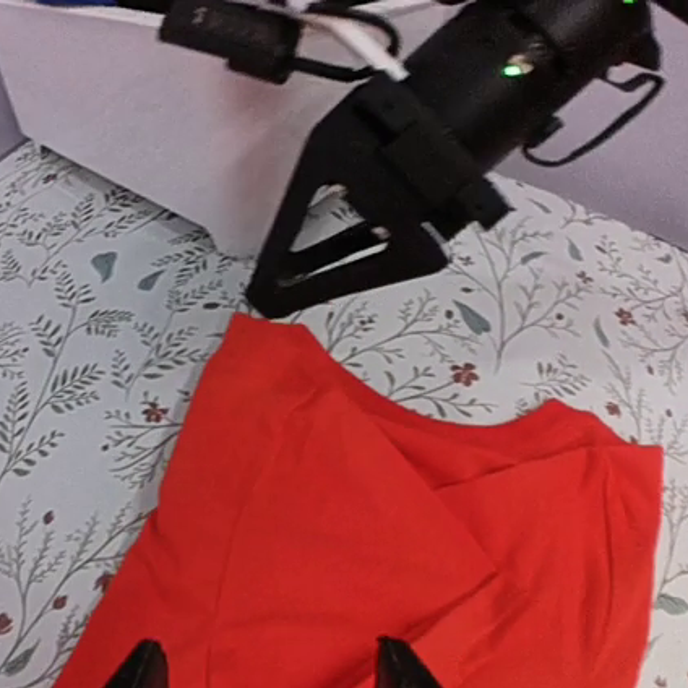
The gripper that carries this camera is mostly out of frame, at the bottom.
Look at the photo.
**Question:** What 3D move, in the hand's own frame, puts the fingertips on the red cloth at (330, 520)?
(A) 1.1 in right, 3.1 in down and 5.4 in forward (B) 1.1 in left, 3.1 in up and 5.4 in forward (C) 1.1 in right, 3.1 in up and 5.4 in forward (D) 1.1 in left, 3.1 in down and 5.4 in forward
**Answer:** (A)

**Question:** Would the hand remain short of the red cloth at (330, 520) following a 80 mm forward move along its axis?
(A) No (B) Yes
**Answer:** (B)

